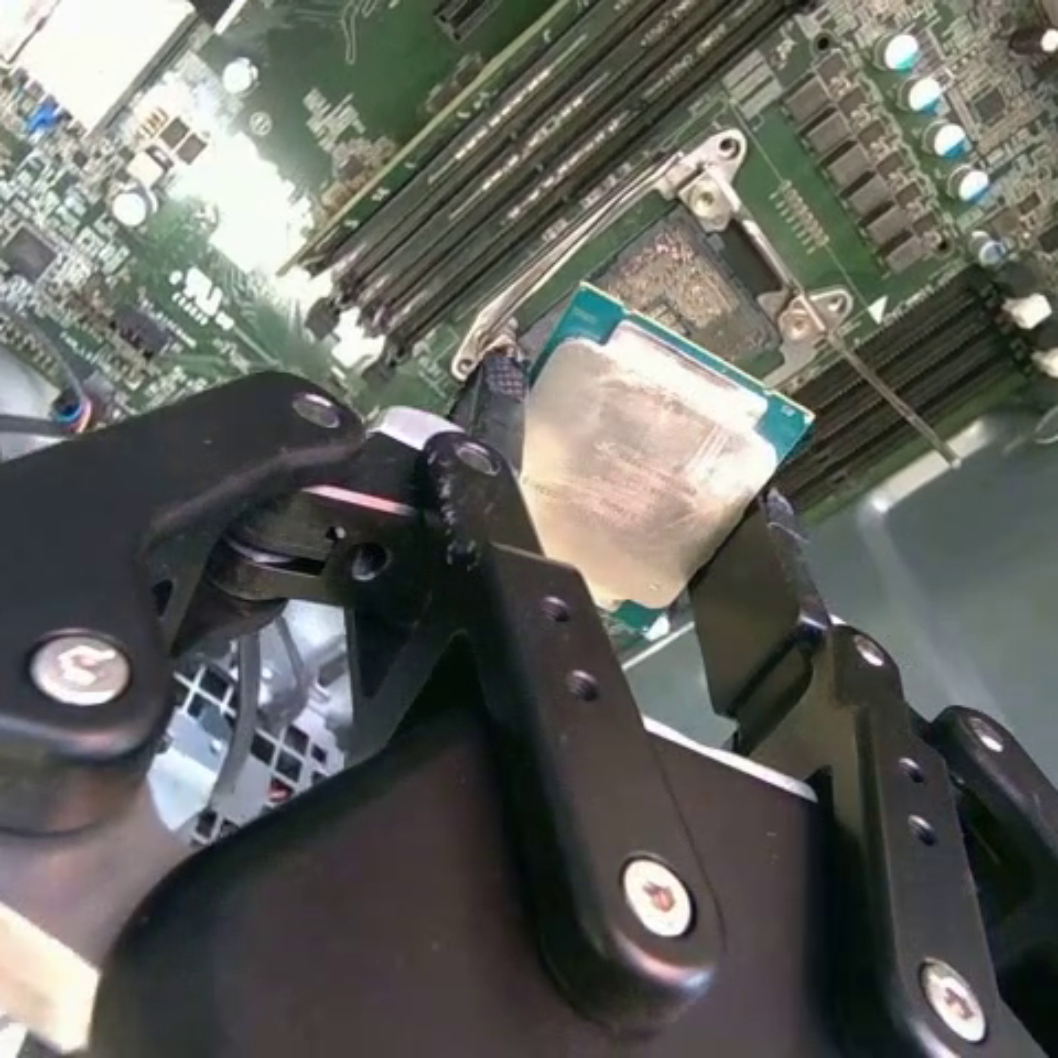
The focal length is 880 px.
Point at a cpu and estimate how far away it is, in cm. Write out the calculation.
Pixel: (646, 455)
Edges: (526, 403), (734, 526)
Apparent size = √((734 − 526)² + (526 − 403)²) = 242 px
Actual size ≈ 4.1 cm
Distance = focal length × actual size / apparent size = 880 × 4.1 / 242 = 14.9 cm
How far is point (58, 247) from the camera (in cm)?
23.5
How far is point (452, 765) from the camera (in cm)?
7.2
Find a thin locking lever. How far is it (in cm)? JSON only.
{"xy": [865, 371], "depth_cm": 26.3}
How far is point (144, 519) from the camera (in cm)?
7.6
